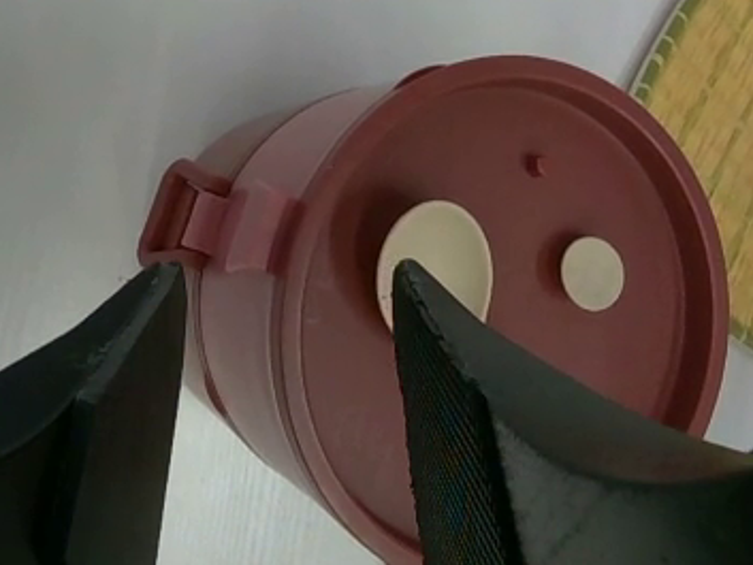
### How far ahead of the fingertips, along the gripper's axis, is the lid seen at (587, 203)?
6.9cm

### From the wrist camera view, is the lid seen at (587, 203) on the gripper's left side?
No

